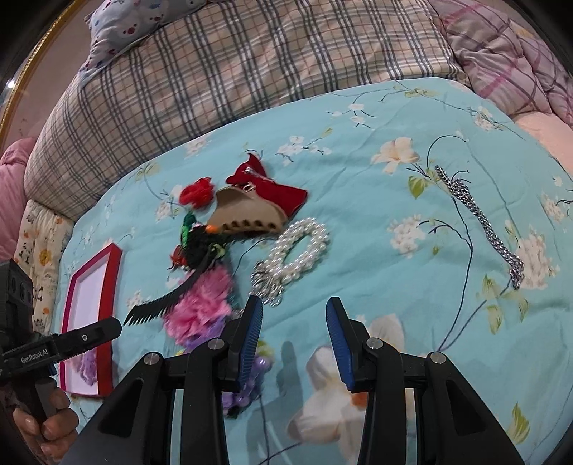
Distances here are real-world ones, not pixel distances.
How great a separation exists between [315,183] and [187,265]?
6.76 inches

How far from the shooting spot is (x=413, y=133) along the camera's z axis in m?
0.231

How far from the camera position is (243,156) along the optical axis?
0.324m

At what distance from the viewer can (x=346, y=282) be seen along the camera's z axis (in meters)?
0.169

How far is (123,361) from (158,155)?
438mm

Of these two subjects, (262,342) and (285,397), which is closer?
(285,397)

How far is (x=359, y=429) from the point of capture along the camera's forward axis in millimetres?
97

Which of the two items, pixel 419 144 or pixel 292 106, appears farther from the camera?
pixel 292 106

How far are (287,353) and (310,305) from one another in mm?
42

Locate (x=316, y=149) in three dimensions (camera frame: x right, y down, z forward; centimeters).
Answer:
(3.4, -12.4, 26.6)

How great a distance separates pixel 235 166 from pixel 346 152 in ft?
0.562

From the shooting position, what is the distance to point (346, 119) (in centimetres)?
28.5

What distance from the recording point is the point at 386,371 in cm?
6.2

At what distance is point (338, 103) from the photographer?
0.318 metres

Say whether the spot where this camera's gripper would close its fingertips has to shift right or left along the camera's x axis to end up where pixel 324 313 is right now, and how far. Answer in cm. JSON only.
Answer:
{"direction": "right", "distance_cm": 2.5}

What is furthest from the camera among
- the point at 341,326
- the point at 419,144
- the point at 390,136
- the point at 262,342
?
the point at 390,136

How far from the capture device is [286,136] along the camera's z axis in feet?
1.020

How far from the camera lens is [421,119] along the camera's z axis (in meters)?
0.240

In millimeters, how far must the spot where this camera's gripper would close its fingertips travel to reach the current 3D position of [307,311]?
45

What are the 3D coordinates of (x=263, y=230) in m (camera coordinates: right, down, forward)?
(-0.028, -0.016, 0.223)

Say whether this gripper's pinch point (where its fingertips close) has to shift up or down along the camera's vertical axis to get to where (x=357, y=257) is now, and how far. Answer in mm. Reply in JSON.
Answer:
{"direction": "up", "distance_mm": 27}

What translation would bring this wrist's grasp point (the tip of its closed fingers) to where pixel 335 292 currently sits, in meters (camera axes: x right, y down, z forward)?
(0.034, 0.000, 0.039)

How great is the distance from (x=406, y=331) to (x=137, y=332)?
321mm

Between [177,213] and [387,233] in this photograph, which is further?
[177,213]

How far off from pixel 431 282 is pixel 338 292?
7.5 centimetres

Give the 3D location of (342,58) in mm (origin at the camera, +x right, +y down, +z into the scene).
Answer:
(110, -394, 332)

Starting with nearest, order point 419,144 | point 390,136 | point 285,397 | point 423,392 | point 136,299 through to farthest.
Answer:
point 423,392, point 285,397, point 419,144, point 390,136, point 136,299
